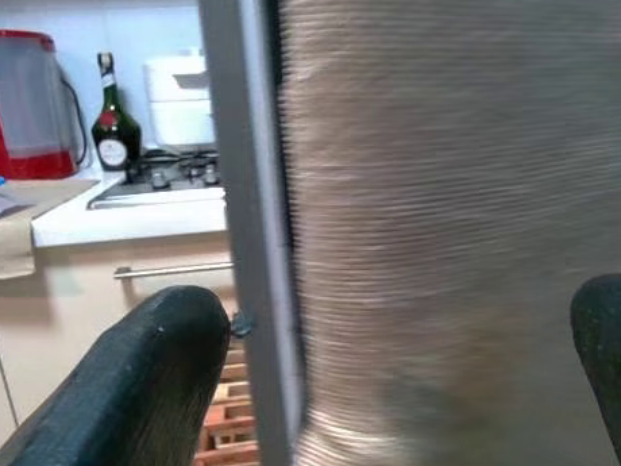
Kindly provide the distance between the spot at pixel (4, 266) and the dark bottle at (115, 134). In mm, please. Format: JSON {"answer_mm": 318}
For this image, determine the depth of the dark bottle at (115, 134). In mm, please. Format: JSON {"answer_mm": 986}
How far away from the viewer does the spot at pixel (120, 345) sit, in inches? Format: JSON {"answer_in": 2.9}
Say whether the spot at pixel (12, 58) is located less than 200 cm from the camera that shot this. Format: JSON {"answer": true}
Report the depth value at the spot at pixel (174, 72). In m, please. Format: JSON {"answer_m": 0.975}
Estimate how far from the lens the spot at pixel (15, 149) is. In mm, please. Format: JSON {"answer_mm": 973}
